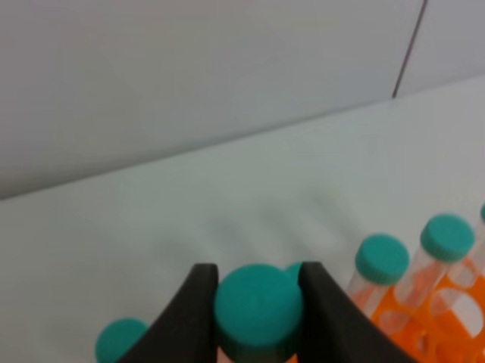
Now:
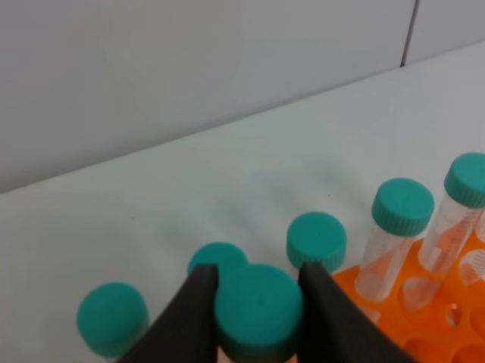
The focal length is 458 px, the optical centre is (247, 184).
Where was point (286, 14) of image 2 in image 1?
[289, 47]
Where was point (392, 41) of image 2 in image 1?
[386, 73]
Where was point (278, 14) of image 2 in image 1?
[282, 47]
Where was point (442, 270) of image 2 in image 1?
[414, 305]
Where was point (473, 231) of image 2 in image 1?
[443, 274]
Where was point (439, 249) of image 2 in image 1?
[412, 289]
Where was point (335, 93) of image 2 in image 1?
[330, 118]
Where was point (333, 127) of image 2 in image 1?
[326, 153]
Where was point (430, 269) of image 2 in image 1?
[404, 303]
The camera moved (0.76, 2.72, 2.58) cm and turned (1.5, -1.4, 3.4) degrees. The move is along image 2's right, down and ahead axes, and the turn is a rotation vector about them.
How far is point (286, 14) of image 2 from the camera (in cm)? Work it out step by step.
Match in image 1: (289, 47)
Lens distortion: small
With the camera's turn undone = (289, 47) rotated by (-1.5, 1.4, -3.4) degrees = (292, 57)
Shift in y = 57 - 14 = 43 px
Pixels from centre = 57 - 184 = -127 px
Depth = (focal length * move down - pixels from centre * move ahead) / shift = (458 * 2.72 - (-127) * 2.58) / 43 = (1245.76 - (-327.66)) / 43 = 1573.42 / 43 = 36.6 cm
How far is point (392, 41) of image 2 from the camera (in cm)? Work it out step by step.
Match in image 1: (386, 73)
Lens distortion: small
With the camera's turn undone = (386, 73) rotated by (-1.5, 1.4, -3.4) degrees = (391, 76)
Shift in y = 76 - 41 = 35 px
Pixels from centre = 76 - 184 = -108 px
Depth = (focal length * move down - pixels from centre * move ahead) / shift = (458 * 2.72 - (-108) * 2.58) / 35 = (1245.76 - (-278.64)) / 35 = 1524.4 / 35 = 43.6 cm
